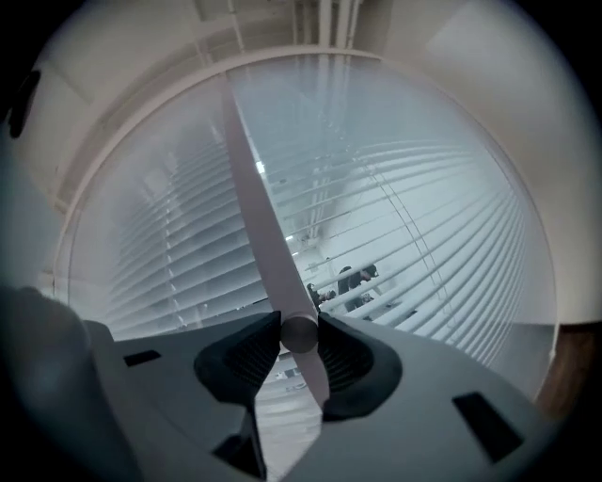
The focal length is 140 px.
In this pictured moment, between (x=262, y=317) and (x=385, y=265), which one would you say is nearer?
(x=262, y=317)

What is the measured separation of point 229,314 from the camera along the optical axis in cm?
14.7

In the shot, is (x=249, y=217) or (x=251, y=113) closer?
(x=249, y=217)

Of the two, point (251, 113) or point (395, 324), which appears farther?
point (251, 113)

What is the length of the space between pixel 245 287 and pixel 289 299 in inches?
2.59

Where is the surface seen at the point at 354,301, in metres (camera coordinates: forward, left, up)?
(0.140, -0.057, -0.064)

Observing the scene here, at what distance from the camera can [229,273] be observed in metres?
0.161

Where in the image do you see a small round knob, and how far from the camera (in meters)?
(299, 334), 0.104 meters

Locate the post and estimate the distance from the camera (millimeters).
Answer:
(248, 179), 161 millimeters

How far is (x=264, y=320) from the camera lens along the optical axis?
0.287ft

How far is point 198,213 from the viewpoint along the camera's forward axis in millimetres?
186

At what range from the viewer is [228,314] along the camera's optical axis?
14.7 cm

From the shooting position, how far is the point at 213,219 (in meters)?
0.182

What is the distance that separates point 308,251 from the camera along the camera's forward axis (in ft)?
0.491

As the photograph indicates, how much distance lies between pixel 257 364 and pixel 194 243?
0.589 feet

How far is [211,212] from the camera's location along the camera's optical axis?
0.606 feet

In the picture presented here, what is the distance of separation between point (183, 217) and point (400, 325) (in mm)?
327

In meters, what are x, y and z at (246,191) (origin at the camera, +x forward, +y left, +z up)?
(0.155, 0.064, 0.059)

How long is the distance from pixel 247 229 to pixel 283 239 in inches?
1.57
